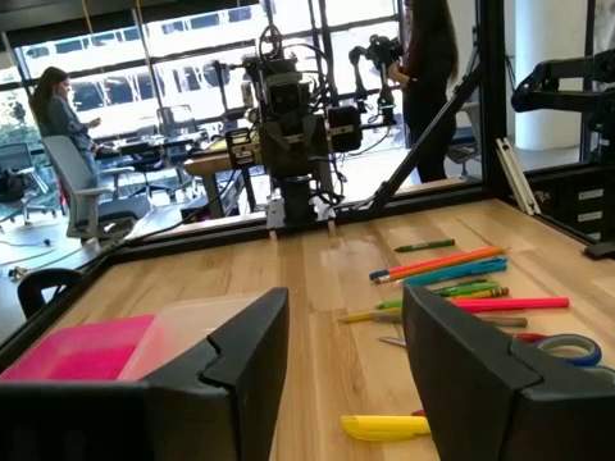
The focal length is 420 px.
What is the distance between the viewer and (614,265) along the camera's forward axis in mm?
467

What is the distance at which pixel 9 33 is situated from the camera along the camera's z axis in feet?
15.239

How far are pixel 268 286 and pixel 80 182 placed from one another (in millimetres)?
2974

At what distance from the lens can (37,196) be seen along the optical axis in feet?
16.020

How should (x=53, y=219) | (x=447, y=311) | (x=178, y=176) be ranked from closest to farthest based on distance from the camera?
(x=447, y=311) < (x=178, y=176) < (x=53, y=219)

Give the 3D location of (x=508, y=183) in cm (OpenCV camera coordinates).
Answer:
(36.6, -8.5, 75.3)

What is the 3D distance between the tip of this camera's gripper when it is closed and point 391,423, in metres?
0.230

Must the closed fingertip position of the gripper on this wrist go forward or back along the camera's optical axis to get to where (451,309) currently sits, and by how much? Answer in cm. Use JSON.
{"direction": "back", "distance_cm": 2.0}

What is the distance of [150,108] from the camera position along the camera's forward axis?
4.698 meters

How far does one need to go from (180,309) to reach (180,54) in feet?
15.609

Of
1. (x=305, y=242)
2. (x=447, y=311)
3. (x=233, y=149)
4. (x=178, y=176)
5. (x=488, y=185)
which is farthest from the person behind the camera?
(x=178, y=176)

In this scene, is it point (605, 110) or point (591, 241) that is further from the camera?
point (605, 110)

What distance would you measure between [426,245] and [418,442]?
355 mm

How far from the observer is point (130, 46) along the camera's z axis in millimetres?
4662

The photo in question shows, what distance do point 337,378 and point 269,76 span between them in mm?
411

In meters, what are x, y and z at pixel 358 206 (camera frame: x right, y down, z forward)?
(0.095, -0.044, 0.778)

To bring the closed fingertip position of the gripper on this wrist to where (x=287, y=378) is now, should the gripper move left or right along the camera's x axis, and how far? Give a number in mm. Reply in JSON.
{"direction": "left", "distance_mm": 29}

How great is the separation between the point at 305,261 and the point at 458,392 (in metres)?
0.560

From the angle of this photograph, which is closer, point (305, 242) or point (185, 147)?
point (305, 242)

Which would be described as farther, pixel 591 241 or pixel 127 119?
pixel 127 119

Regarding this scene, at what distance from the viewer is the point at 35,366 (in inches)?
17.19

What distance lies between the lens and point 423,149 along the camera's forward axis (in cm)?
74.4

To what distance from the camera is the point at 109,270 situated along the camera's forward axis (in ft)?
2.421

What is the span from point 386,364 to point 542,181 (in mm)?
572

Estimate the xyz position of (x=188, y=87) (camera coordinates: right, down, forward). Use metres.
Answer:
(-1.324, -1.597, 4.652)

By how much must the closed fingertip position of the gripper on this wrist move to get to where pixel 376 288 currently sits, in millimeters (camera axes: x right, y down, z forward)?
(74, 52, 407)

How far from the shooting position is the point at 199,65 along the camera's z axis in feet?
15.117
